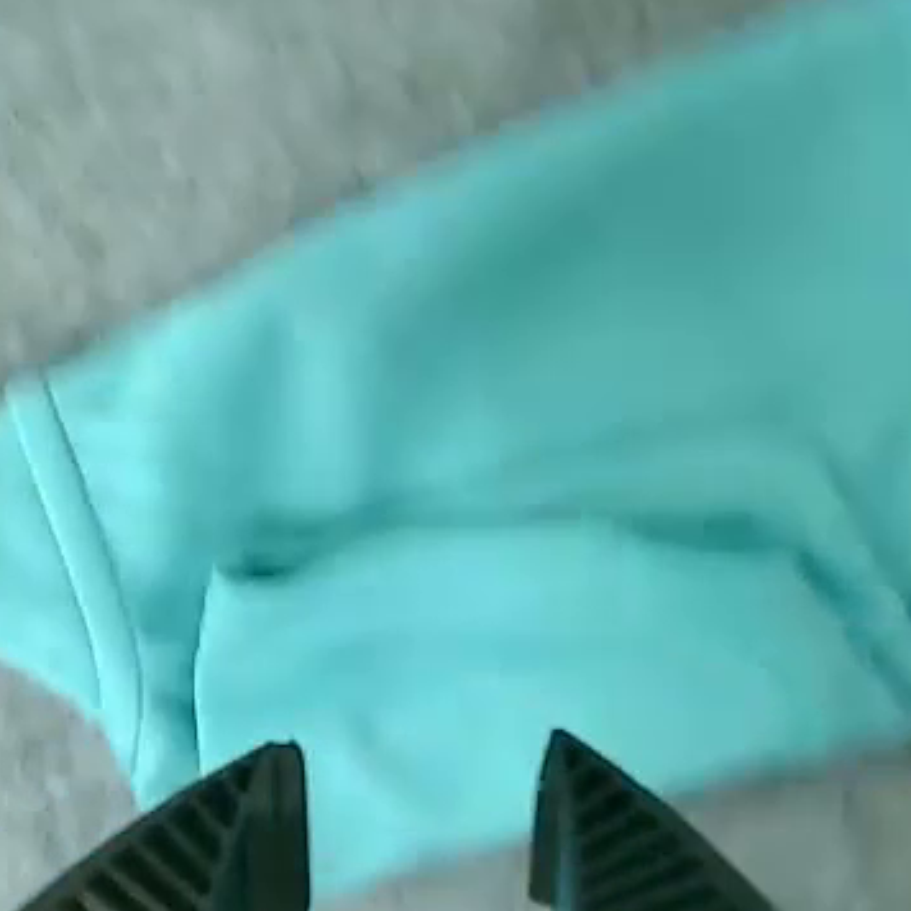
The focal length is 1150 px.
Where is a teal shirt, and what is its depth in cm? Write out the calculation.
Position in the image: (582, 484)
Edges: (524, 129), (731, 774)
Span in the image = √((731 - 524)² + (774 - 129)²) = 677 px
Physical span ≈ 12.5 cm
Distance from the camera = focal length × physical span / span in the image = 1150 × 12.5 / 677 = 21.2 cm
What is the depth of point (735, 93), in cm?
20.9
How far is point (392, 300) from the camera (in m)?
0.208
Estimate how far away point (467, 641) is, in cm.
21.8
